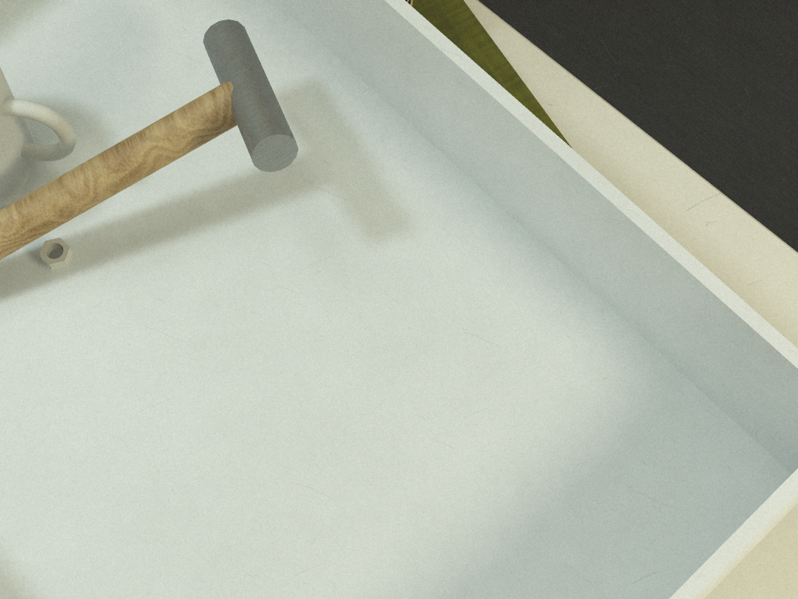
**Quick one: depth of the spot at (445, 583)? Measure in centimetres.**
90.9

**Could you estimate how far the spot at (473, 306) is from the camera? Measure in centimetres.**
97.2

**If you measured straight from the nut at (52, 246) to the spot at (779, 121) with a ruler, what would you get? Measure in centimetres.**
124.8

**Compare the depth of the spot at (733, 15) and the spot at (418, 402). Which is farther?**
spot at (733, 15)

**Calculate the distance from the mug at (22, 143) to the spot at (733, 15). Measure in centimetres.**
129.8

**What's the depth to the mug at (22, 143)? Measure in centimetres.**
98.3

